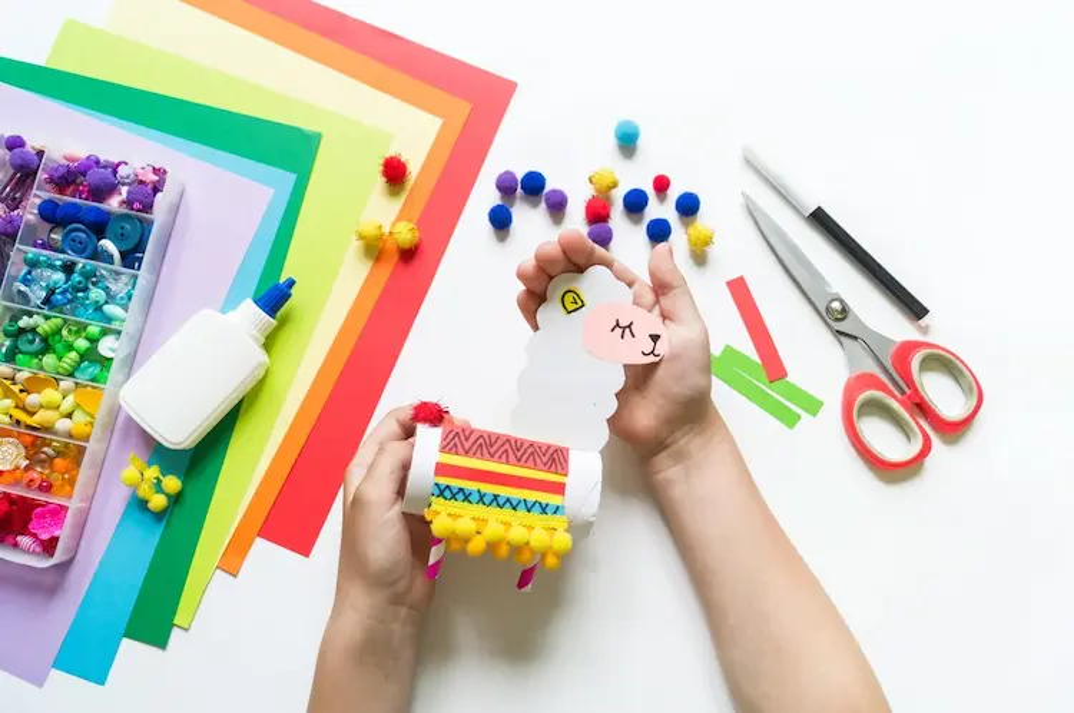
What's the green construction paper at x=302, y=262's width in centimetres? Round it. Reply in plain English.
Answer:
Best guess: 19 cm.
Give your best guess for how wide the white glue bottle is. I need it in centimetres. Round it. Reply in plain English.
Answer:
It's about 5 cm across.
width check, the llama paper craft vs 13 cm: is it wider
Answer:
Nope.
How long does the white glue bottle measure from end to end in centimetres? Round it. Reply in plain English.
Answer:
11 cm, roughly.
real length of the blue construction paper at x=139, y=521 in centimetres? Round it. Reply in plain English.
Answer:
That's around 28 cm.
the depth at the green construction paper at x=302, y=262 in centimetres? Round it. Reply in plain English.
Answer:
67 cm.
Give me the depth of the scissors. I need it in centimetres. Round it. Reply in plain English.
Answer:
It's about 66 cm away.
